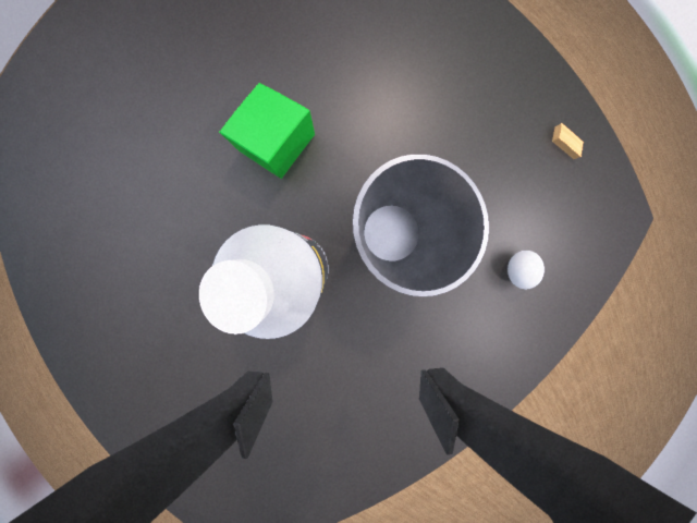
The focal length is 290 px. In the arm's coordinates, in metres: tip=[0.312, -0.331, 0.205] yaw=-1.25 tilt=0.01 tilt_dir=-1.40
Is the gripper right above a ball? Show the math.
Ball: at (525, 269)
Where the gripper would land: (342, 306)
Error right in the image ≈ 0.176 m
Error up in the image ≈ 0.033 m
Image right, in the arm's axes = (cos(yaw), sin(yaw)) = (cos(-1.25), sin(-1.25)) = (0.315, -0.949)
Image up, in the arm's axes = (-sin(yaw), cos(yaw)) = (0.949, 0.315)
Move = error right × image right + error up × image up = 0.176 × (0.315, -0.949) + 0.033 × (0.949, 0.315) = (0.087, -0.157) m
Goal = tip + move = (0.312, -0.331) + (0.087, -0.157) = (0.399, -0.488) m
Length of the move = √(0.087² + (-0.157)²) = 0.179 m
Lined up (within 0.02 m)? 0.179 ≥ 0.02, so no
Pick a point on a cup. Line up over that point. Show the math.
Cup: at (420, 224)
Where the gripper would land: (342, 306)
Error right in the image ≈ 0.075 m
Error up in the image ≈ 0.076 m
Image right, in the arm's axes = (cos(yaw), sin(yaw)) = (cos(-1.25), sin(-1.25)) = (0.315, -0.949)
Image up, in the arm's axes = (-sin(yaw), cos(yaw)) = (0.949, 0.315)
Move = error right × image right + error up × image up = 0.075 × (0.315, -0.949) + 0.076 × (0.949, 0.315) = (0.096, -0.047) m
Goal = tip + move = (0.312, -0.331) + (0.096, -0.047) = (0.408, -0.378) m
Length of the move = √(0.096² + (-0.047)²) = 0.107 m
Already lined up (within 0.02 m)? 0.107 ≥ 0.02, so no
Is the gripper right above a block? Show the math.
Block: at (269, 130)
Where the gripper would land: (342, 306)
Error right in the image ≈ -0.056 m
Error up in the image ≈ 0.152 m
Image right, in the arm's axes = (cos(yaw), sin(yaw)) = (cos(-1.25), sin(-1.25)) = (0.315, -0.949)
Image up, in the arm's axes = (-sin(yaw), cos(yaw)) = (0.949, 0.315)
Move = error right × image right + error up × image up = -0.056 × (0.315, -0.949) + 0.152 × (0.949, 0.315) = (0.127, 0.101) m
Goal = tip + move = (0.312, -0.331) + (0.127, 0.101) = (0.439, -0.230) m
Length of the move = √(0.127² + 0.101²) = 0.162 m
Lined up (within 0.02 m)? 0.162 ≥ 0.02, so no
